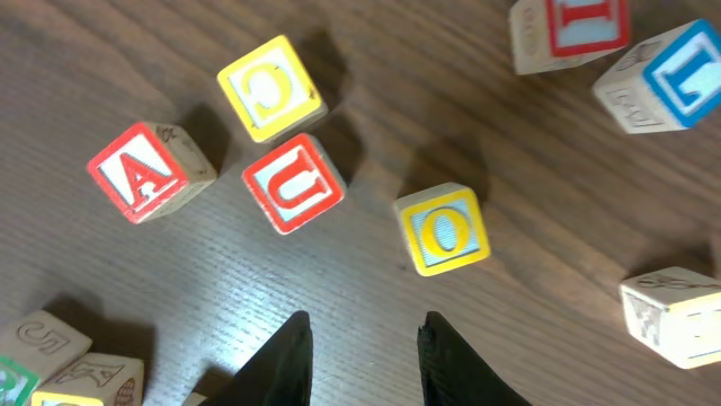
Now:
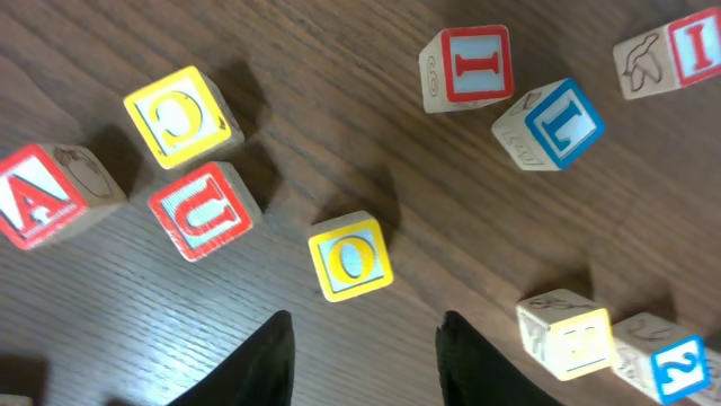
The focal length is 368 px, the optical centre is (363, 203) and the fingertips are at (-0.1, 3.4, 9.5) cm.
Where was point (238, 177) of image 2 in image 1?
[323, 150]
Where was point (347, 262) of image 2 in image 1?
[441, 234]
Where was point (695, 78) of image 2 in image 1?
out of view
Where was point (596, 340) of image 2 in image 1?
out of view
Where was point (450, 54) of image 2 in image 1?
[553, 3]
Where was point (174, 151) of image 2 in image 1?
[265, 124]
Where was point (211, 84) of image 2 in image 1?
[296, 54]
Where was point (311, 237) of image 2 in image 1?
[402, 209]
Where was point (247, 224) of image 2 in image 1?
[338, 196]
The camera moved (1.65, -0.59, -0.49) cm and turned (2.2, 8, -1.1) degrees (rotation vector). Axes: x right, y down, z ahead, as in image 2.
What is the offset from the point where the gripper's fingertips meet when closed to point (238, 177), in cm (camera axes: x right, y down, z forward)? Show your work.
Match in image 1: (323, 150)
Lens distortion: small
With the camera's turn undone = (323, 150) rotated by (-2.2, -8, 1.1) degrees = (271, 162)
Disparity in x = 271 - 238 = 33 px
Pixels from centre = 271 - 363 = -92 px
Depth = (focal length * move right - pixels from centre * move ahead) / disparity = (368 * 1.65 - (-92) * (-0.49)) / 33 = (607.2 - 45.08) / 33 = 562.12 / 33 = 17.0 cm
Right of the camera = (x - centre x) * depth / focal length = (238 - 363) * 17.0 / 368 = -5.8 cm
Down from the camera = (y - centre y) * depth / focal length = (177 - 203) * 17.0 / 368 = -1.2 cm
Offset = (right, down, depth) - fingertips = (-5.8, -1.2, 17.0) - (-0.1, 3.4, 9.5) = (-5.7, -4.6, 7.5) cm
Between the fingers? no
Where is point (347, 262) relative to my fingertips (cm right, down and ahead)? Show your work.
Match in image 1: (441, 234)
Lens distortion: small
With the camera's turn undone = (441, 234) rotated by (-2.2, -8, 1.1) degrees = (388, 249)
Disparity in x = 388 - 347 = 41 px
Pixels from centre = 388 - 363 = 25 px
Depth = (focal length * move right - pixels from centre * move ahead) / disparity = (368 * 1.65 - 25 * (-0.49)) / 41 = (607.2 - (-12.25)) / 41 = 619.45 / 41 = 15.1 cm
Right of the camera = (x - centre x) * depth / focal length = (347 - 363) * 15.1 / 368 = -0.7 cm
Down from the camera = (y - centre y) * depth / focal length = (262 - 203) * 15.1 / 368 = 2.4 cm
Offset = (right, down, depth) - fingertips = (-0.7, 2.4, 15.1) - (-0.1, 3.4, 9.5) = (-0.6, -1.0, 5.6) cm
Between the fingers? no
